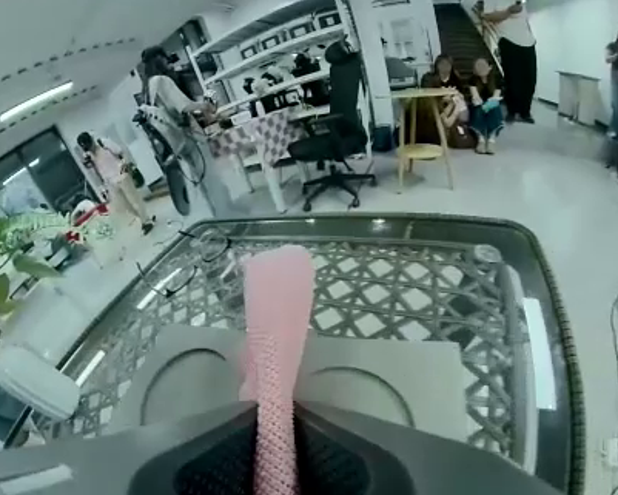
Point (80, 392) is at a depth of 7 inches.
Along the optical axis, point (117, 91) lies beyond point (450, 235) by 133 inches.
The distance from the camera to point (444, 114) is 82 inches.
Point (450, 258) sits 10 inches from the camera.
